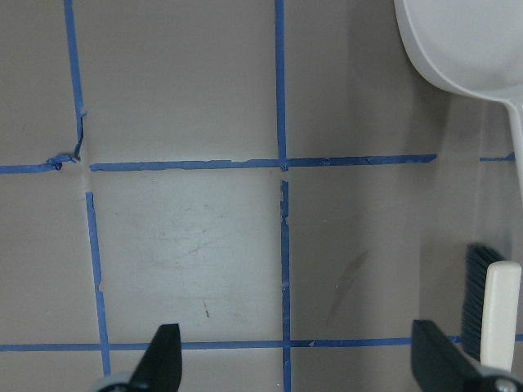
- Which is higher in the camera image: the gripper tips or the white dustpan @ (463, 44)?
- In the camera image, the white dustpan @ (463, 44) appears higher than the gripper tips.
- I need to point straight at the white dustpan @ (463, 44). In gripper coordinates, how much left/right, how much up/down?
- Move the gripper 215 mm to the right and 201 mm up.
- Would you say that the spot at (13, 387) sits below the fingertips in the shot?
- Yes.
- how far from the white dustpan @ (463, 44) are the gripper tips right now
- The white dustpan @ (463, 44) is 419 mm away.
